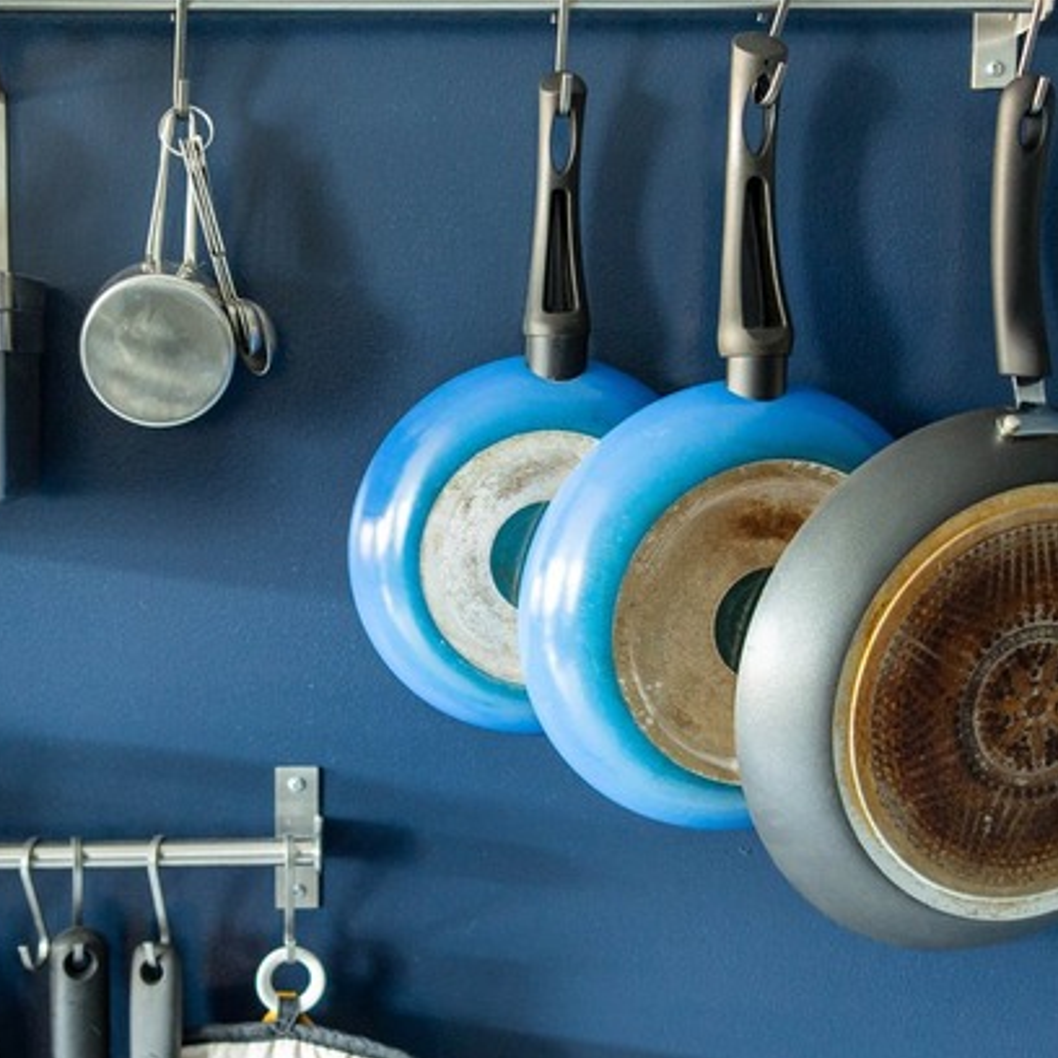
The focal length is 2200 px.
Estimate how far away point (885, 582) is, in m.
1.132
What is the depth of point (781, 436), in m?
1.195
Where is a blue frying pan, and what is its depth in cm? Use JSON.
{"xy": [683, 522], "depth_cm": 118.2}
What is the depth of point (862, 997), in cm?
133.1
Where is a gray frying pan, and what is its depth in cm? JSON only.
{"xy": [984, 649], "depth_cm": 116.0}
